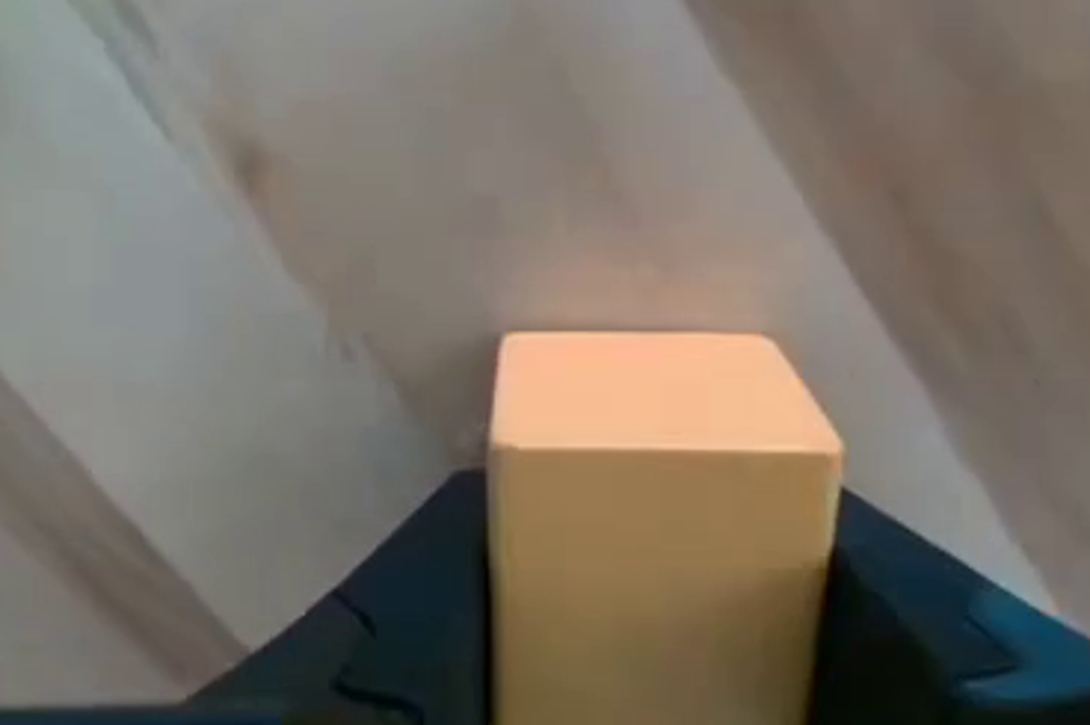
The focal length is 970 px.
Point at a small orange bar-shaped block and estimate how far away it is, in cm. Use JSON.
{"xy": [667, 445], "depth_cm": 7.8}
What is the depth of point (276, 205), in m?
0.106
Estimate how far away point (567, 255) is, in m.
0.106
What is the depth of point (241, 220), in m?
0.107
